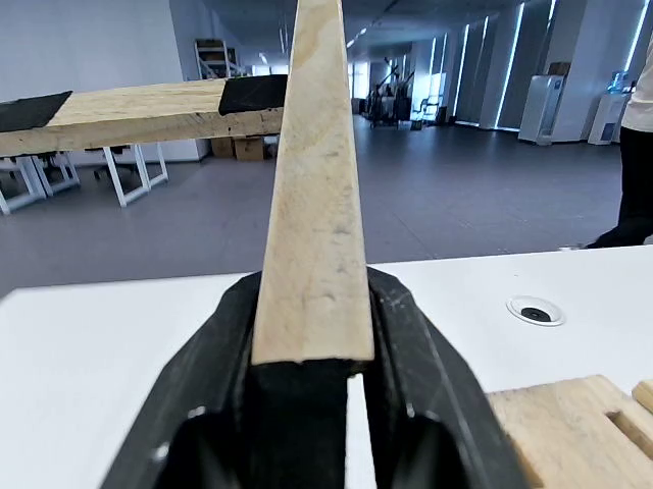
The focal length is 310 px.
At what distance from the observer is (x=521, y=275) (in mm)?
418

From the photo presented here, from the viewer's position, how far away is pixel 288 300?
0.202 ft

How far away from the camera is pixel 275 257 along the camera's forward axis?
67 millimetres

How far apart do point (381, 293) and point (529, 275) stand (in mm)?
437

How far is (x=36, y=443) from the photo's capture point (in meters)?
0.242

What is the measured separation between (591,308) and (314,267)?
426 mm

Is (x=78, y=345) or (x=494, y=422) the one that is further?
(x=78, y=345)

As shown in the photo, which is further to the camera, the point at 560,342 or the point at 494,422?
the point at 560,342

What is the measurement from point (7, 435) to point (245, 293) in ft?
1.093

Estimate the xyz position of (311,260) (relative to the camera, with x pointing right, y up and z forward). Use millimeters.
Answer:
(-3, 0, 66)

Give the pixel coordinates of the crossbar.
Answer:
[134,114]

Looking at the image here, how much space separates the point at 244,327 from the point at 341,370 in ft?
0.069

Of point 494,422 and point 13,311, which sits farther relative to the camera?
point 13,311

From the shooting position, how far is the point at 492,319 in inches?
13.72

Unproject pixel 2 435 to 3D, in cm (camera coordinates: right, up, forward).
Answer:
(-26.7, -14.5, 24.6)

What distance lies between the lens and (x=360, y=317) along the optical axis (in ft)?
0.197

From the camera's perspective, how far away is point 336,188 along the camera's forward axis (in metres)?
0.077

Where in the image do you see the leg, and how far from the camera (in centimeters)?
(311, 183), 7.8 centimeters

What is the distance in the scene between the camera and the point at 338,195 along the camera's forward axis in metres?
0.076
